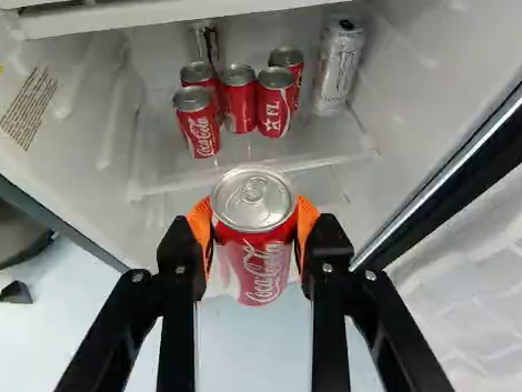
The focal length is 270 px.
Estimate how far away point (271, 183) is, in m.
0.162
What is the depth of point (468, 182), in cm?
28.6
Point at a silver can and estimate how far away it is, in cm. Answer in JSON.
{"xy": [343, 33], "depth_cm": 35.8}
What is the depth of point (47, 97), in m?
0.242
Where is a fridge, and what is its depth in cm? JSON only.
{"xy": [44, 2], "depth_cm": 18.7}
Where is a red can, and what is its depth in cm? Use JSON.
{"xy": [194, 113], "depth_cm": 35.2}
